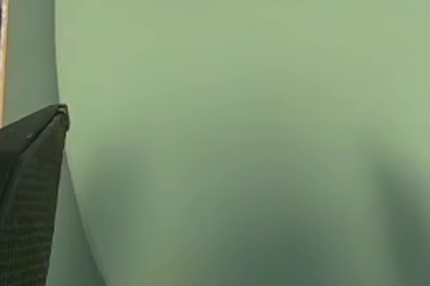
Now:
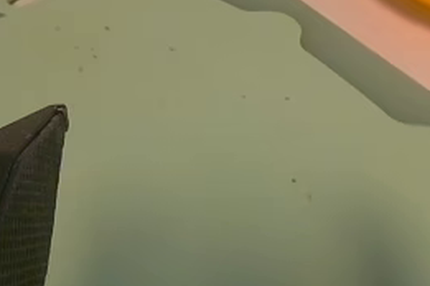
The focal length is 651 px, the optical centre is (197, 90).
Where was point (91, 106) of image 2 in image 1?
out of view
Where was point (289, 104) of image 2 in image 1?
out of view
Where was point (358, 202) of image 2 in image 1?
out of view
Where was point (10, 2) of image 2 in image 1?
out of view
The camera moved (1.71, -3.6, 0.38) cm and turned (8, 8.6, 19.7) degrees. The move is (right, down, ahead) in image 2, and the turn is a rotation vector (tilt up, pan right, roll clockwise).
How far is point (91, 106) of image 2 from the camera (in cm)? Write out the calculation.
Same point in image 1: out of view, so can't triangulate
Depth by eye ~ 27.9 cm
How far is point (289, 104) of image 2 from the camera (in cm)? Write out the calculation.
Same point in image 1: out of view, so can't triangulate
Depth by eye ~ 26.7 cm
